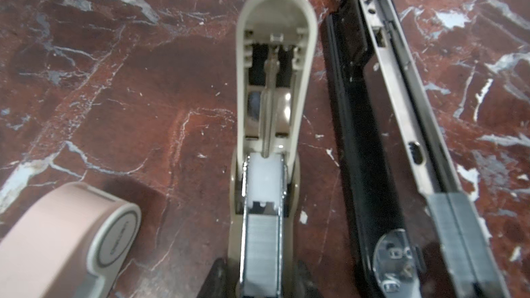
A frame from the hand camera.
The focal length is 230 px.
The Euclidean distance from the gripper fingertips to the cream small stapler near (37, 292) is 3 inches.
